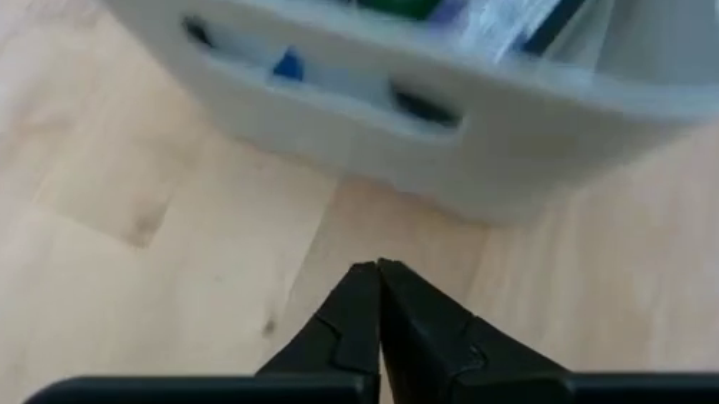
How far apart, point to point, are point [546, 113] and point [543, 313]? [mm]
Approximately 78 millimeters

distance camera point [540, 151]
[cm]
Approximately 8.3 centimeters

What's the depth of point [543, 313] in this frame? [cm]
Approximately 13.1 centimeters

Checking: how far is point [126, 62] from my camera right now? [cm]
Approximately 16.2 centimeters

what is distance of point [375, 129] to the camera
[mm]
Approximately 104 millimeters

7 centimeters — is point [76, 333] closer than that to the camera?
No

